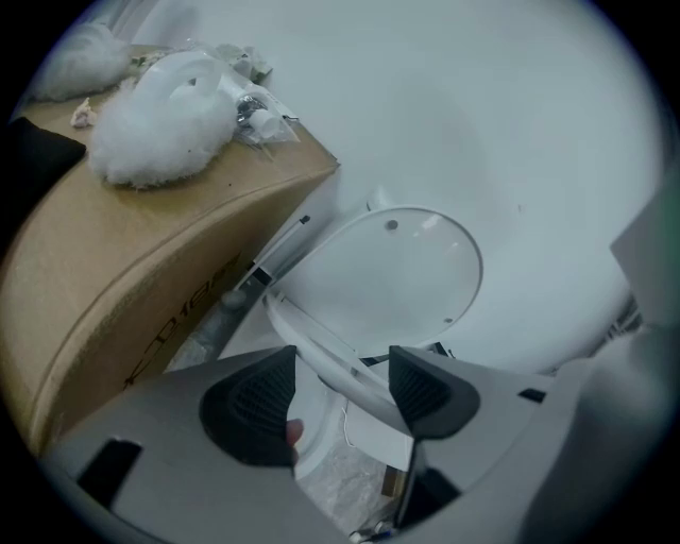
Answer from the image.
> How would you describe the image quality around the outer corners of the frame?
Dark, with black fisheye vignetting
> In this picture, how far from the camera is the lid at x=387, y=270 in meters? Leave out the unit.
0.284
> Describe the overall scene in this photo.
A gripper with black ribbed fingertips points toward a white toilet against a pale wall. To the left is a large brown cardboard box with fluffy white material and some clear plastic packaging on top.
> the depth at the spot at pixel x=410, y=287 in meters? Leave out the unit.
0.299
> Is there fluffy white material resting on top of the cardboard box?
Yes, a fluffy white clump is sitting on the box.
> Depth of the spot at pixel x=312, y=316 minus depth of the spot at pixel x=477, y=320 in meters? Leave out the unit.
-0.234
